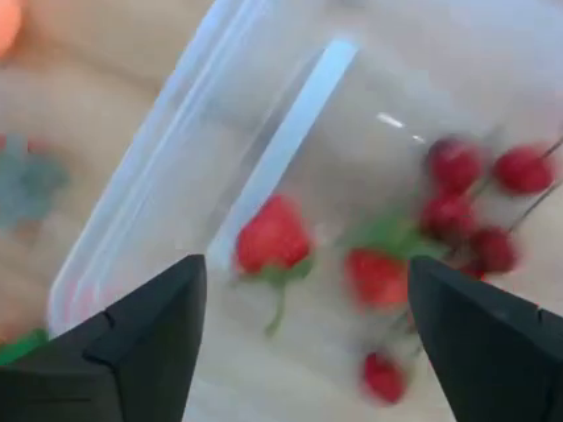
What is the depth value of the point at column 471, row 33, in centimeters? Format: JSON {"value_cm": 18.8}
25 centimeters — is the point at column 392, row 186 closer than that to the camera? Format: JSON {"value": true}
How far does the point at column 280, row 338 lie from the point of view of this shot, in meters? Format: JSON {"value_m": 0.215}
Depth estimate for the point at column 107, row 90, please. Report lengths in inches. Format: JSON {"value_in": 7.9}
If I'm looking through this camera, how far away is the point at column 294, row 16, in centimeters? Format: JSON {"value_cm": 19.1}
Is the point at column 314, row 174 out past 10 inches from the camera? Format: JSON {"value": false}
